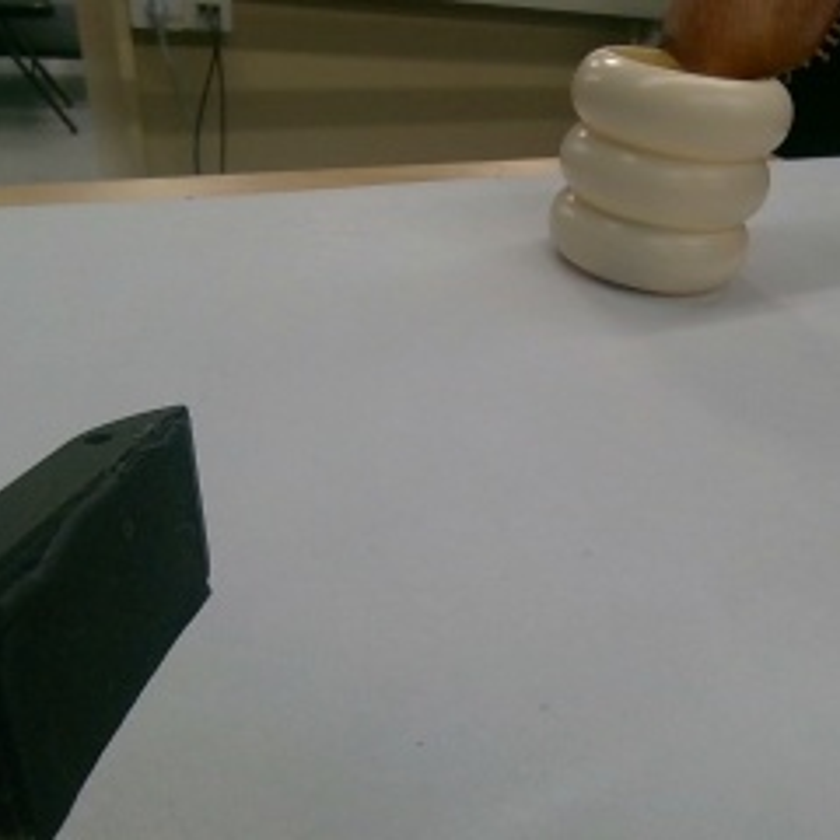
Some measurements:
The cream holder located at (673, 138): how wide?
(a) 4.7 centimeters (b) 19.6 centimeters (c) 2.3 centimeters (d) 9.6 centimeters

d

